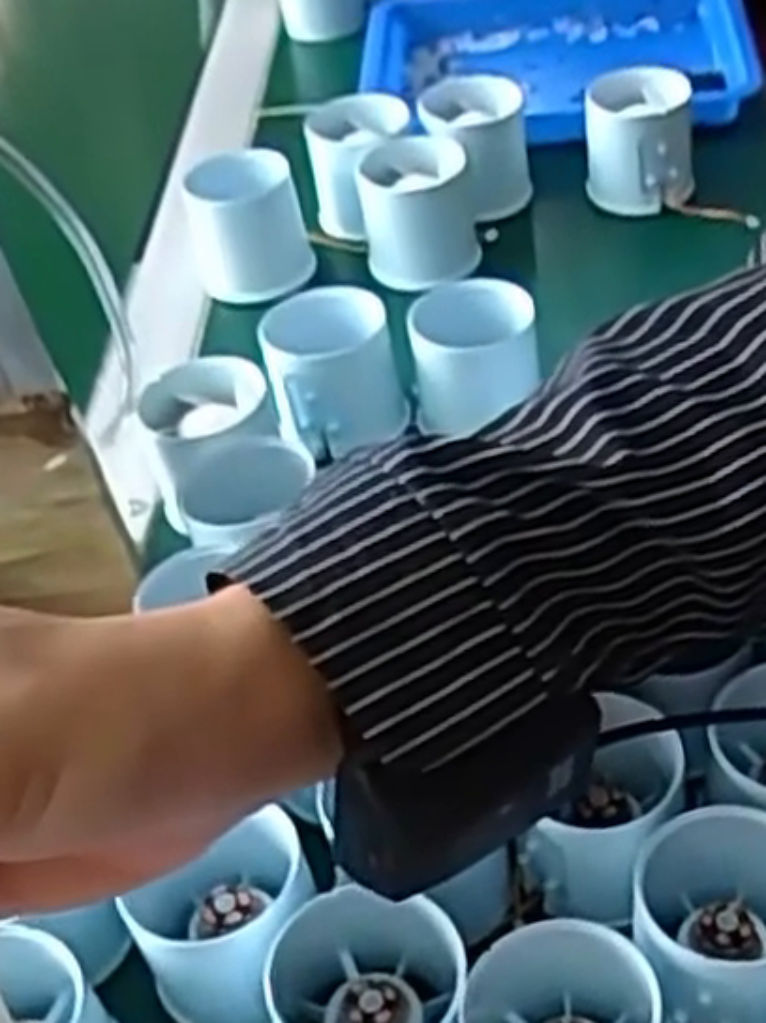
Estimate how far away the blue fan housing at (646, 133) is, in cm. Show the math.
Edge pixels: (639, 66), (639, 218)
Actual span ~ 7.7 cm
Span in the image = 218 - 66 = 152 px
Focal length ~ 1340 px
Depth = focal length * actual span / span in the image = 1340 * 7.7 / 152 = 67.9 cm
